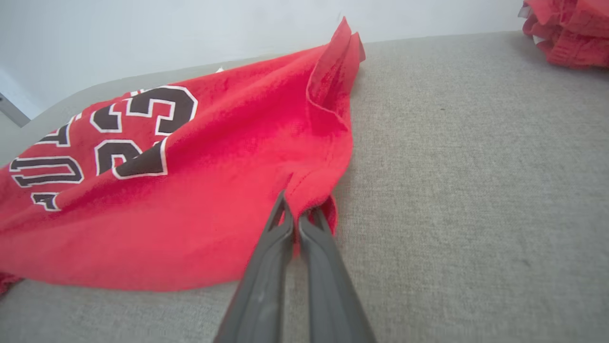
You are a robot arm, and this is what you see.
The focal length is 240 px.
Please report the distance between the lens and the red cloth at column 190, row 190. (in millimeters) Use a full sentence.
The range from the camera to the red cloth at column 190, row 190 is 158mm.

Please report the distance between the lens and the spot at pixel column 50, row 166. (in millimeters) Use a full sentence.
The range from the camera to the spot at pixel column 50, row 166 is 169mm.

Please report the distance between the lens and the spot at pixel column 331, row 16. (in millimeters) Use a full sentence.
The range from the camera to the spot at pixel column 331, row 16 is 429mm.

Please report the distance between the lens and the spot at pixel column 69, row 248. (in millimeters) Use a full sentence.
The range from the camera to the spot at pixel column 69, row 248 is 141mm.

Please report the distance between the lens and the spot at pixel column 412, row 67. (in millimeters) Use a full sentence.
The range from the camera to the spot at pixel column 412, row 67 is 219mm.

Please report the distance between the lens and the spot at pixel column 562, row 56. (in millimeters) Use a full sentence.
The range from the camera to the spot at pixel column 562, row 56 is 172mm.

